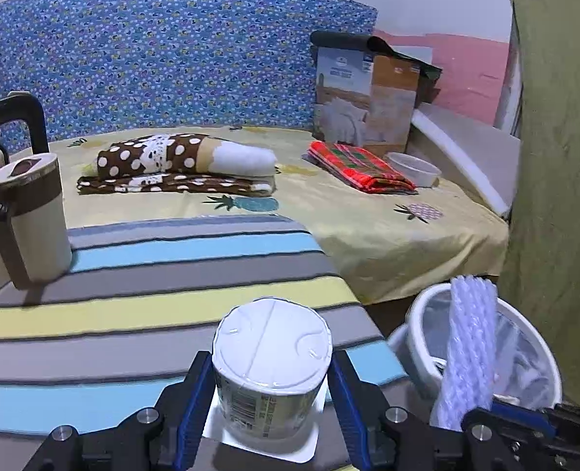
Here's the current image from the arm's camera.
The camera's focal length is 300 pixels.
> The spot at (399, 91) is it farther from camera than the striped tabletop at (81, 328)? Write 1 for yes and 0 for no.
1
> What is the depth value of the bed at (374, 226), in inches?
~27 inches
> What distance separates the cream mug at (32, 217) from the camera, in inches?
~9 inches
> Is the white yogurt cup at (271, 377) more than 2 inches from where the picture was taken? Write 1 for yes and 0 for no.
1
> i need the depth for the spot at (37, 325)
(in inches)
~8 inches
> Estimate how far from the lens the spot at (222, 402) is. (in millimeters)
~110 millimeters
